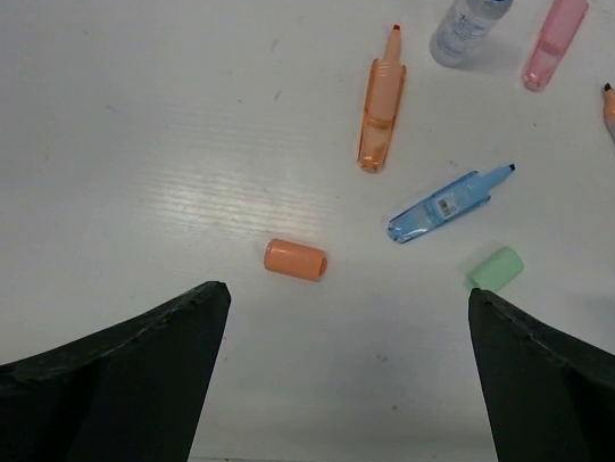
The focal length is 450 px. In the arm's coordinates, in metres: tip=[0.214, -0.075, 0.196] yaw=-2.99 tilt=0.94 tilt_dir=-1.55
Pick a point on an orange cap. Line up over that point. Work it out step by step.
Orange cap: at (289, 258)
Spot straight below the gripper: (312, 278)
Error right in the picture ≈ -0.017 m
Error up in the picture ≈ 0.014 m
Picture right, in the arm's axes = (cos(yaw), sin(yaw)) = (cos(-2.99), sin(-2.99)) = (-0.989, -0.151)
Picture up, in the arm's axes = (-sin(yaw), cos(yaw)) = (0.151, -0.989)
Move = error right * picture right + error up * picture up = -0.017 * (-0.989, -0.151) + 0.014 * (0.151, -0.989) = (0.019, -0.011) m
Target = tip + move = (0.214, -0.075) + (0.019, -0.011) = (0.233, -0.086) m
Distance to move = sqrt(0.019^2 + (-0.011)^2) = 0.022 m
Lined up already (within 0.02 m)? 0.022 >= 0.02, so no
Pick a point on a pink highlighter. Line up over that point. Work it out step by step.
Pink highlighter: at (570, 8)
Spot straight below the gripper: (312, 278)
Error right in the picture ≈ 0.201 m
Error up in the picture ≈ 0.217 m
Picture right, in the arm's axes = (cos(yaw), sin(yaw)) = (cos(-2.99), sin(-2.99)) = (-0.989, -0.151)
Picture up, in the arm's axes = (-sin(yaw), cos(yaw)) = (0.151, -0.989)
Move = error right * picture right + error up * picture up = 0.201 * (-0.989, -0.151) + 0.217 * (0.151, -0.989) = (-0.166, -0.245) m
Target = tip + move = (0.214, -0.075) + (-0.166, -0.245) = (0.048, -0.320) m
Distance to move = sqrt((-0.166)^2 + (-0.245)^2) = 0.296 m
Lined up already (within 0.02 m)? 0.296 >= 0.02, so no
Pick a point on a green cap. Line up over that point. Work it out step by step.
Green cap: at (504, 266)
Spot straight below the gripper: (312, 278)
Error right in the picture ≈ 0.145 m
Error up in the picture ≈ 0.010 m
Picture right, in the arm's axes = (cos(yaw), sin(yaw)) = (cos(-2.99), sin(-2.99)) = (-0.989, -0.151)
Picture up, in the arm's axes = (-sin(yaw), cos(yaw)) = (0.151, -0.989)
Move = error right * picture right + error up * picture up = 0.145 * (-0.989, -0.151) + 0.010 * (0.151, -0.989) = (-0.142, -0.032) m
Target = tip + move = (0.214, -0.075) + (-0.142, -0.032) = (0.072, -0.107) m
Distance to move = sqrt((-0.142)^2 + (-0.032)^2) = 0.146 m
Lined up already (within 0.02 m)? 0.146 >= 0.02, so no
